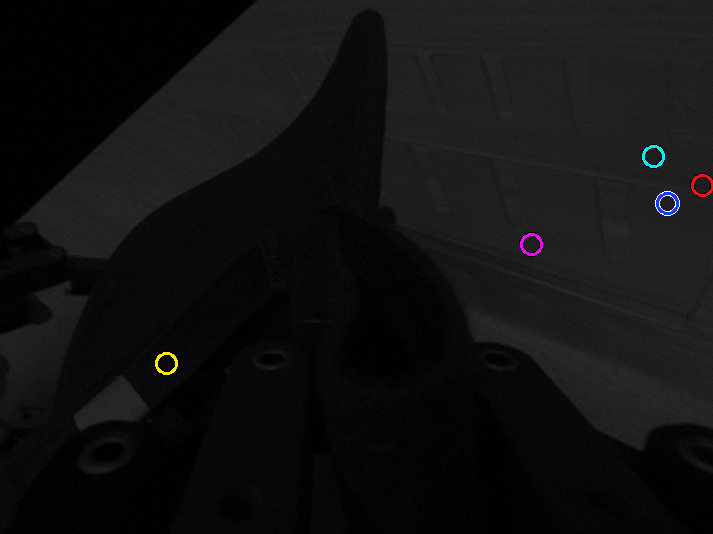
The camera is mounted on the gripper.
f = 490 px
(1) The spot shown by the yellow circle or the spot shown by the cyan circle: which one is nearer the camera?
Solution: spot shown by the yellow circle
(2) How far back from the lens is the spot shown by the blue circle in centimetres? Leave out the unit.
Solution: 16.1
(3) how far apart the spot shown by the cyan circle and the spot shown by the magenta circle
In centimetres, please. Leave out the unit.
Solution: 7.2
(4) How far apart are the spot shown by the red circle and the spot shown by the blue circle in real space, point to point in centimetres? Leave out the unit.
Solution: 9.1
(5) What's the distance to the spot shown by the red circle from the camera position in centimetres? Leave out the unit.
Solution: 23.0
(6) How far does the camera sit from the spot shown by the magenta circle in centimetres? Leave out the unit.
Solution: 22.1
